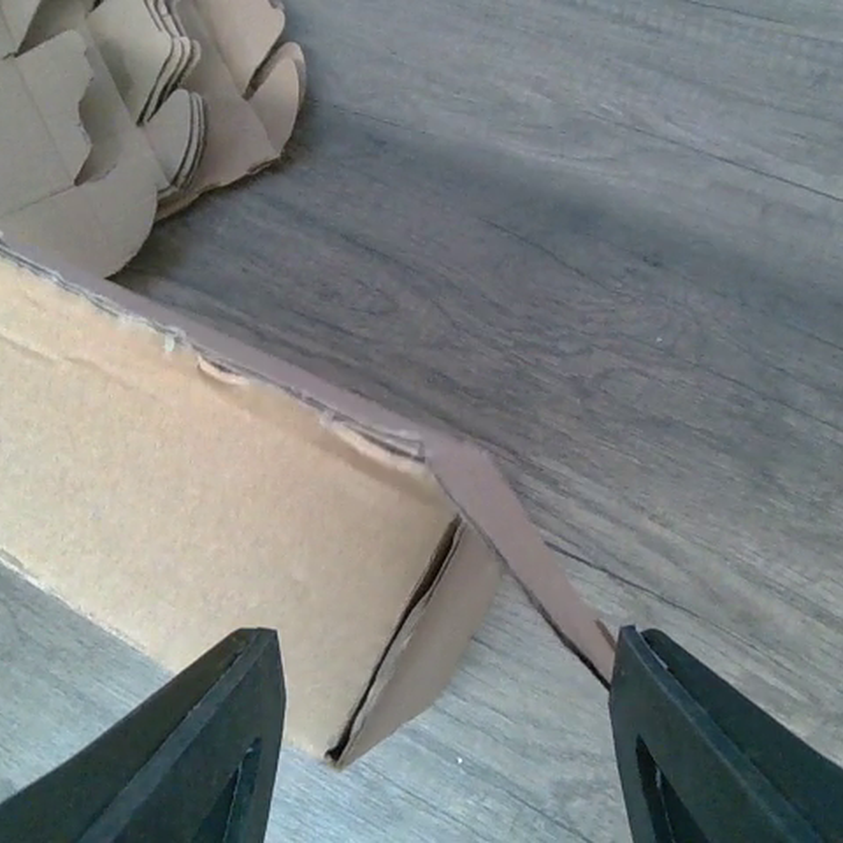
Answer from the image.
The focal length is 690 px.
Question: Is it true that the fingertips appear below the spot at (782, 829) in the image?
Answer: No.

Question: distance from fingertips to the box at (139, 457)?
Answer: Roughly 9.3 centimeters.

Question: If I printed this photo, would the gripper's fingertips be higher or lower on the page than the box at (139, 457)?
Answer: Lower.

